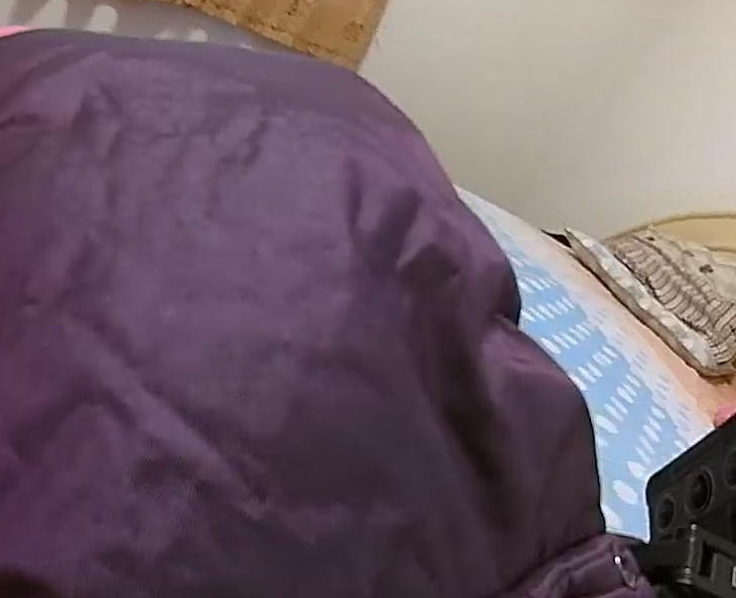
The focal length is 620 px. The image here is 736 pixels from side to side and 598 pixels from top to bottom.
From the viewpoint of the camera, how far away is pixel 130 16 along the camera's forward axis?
5.736 feet

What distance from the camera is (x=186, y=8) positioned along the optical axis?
1780mm

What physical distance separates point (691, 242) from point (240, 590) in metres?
1.833

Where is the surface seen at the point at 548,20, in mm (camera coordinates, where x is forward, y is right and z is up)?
(2075, 678, 1054)

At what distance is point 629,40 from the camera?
2180 millimetres

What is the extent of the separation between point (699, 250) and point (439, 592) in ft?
5.716

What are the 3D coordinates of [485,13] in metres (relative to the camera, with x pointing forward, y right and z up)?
(2.013, 0.434, 1.024)

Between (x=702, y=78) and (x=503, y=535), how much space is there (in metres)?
2.246

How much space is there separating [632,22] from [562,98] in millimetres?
475

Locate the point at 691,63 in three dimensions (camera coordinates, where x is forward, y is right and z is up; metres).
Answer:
(1.886, 1.145, 0.891)

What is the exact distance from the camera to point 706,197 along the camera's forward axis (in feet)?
5.617

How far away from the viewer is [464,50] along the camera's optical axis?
2.064 metres

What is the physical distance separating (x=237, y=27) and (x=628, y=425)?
1.686 metres

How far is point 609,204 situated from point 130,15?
5.498ft

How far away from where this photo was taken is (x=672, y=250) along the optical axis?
5.166 feet

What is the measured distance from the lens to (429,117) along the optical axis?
7.058 ft

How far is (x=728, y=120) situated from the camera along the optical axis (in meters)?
1.704

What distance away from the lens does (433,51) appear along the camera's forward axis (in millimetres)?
2043
